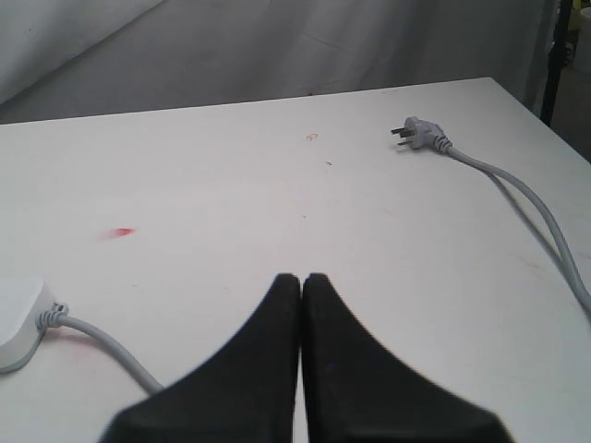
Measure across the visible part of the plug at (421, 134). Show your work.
True size ≈ 6.0 cm
Edge pixels: (397, 128), (451, 142)
Size in pixels = √((451 − 397)² + (142 − 128)²) = 56 px
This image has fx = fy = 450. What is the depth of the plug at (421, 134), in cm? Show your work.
Distance from the camera = focal length × true size / size in pixels = 450 × 6.0 / 56 = 48.2 cm
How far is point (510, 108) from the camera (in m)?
0.583
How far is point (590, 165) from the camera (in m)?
0.464
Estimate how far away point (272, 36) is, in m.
0.894
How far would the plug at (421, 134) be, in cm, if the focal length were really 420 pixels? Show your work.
Distance from the camera = focal length × true size / size in pixels = 420 × 6.0 / 56 = 45.0 cm
